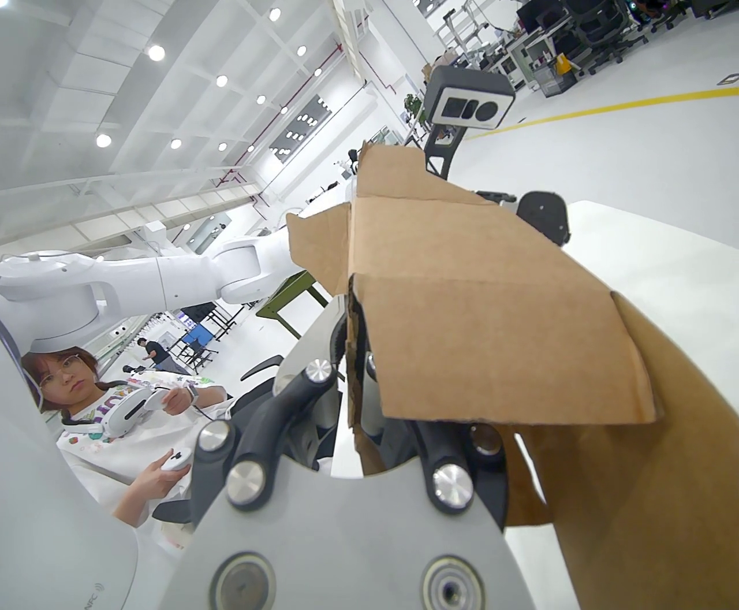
Q1. Q: distance between point <78, 220> and point <444, 519> in metres?
A1. 6.62

Q2. Let me know the depth of point <378, 15>. [metres]
A2. 3.18

Q3. Point <156, 197> and point <444, 519>: which one is nearer to the camera?
A3. point <444, 519>

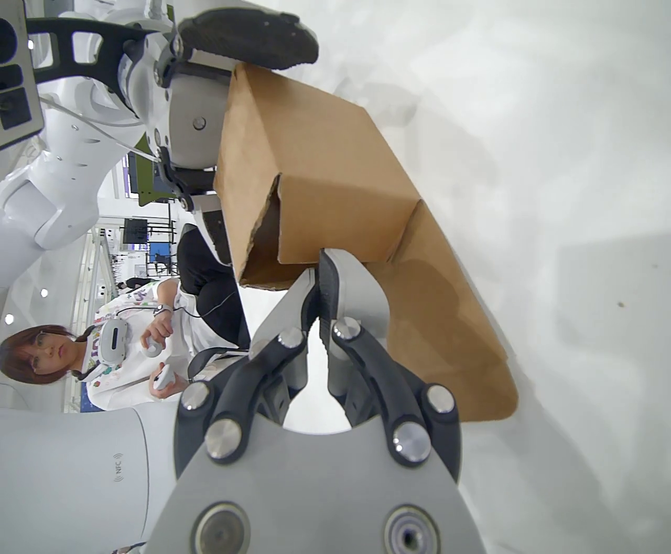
Q4. Q: distance between point <436, 140> and point <128, 89> in metres?
A4. 0.18

Q5. Let me know the depth of point <564, 73>. [metres]
A5. 0.07

Q6. Point <537, 169> and point <344, 422>: which one is nearer to the camera?
A6. point <537, 169>

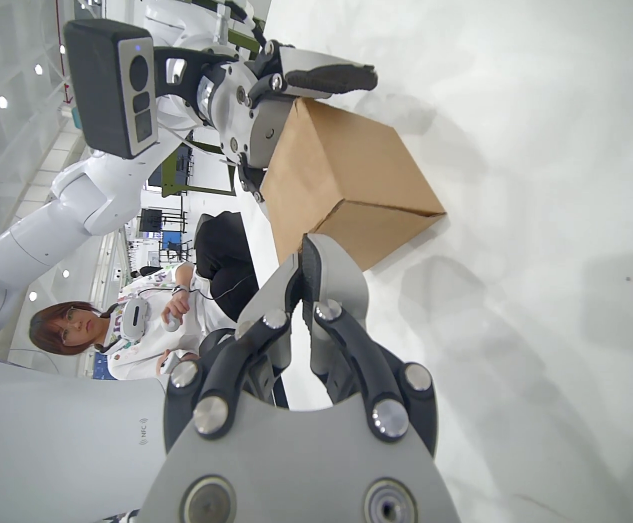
Q7. Q: distance between point <288, 179> and point <347, 145> in metres?
A7. 0.04

Q8. Let me know the depth of point <347, 145>. [metres]
A8. 0.13

Q9. Point <161, 293> and point <288, 179>: which one is nearer to the camera?
A9. point <288, 179>

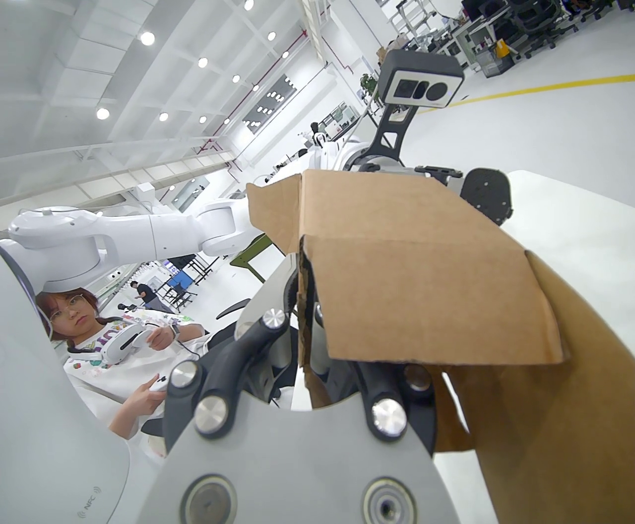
Q10. Q: distance between point <422, 475> and point <534, 169> in metres?
A10. 1.54

Q11. Let me know the depth of point <434, 16>. [metres]
A11. 2.76

Q12. Point <189, 24> and point <406, 119>: which one is nearer to the camera?
A12. point <406, 119>

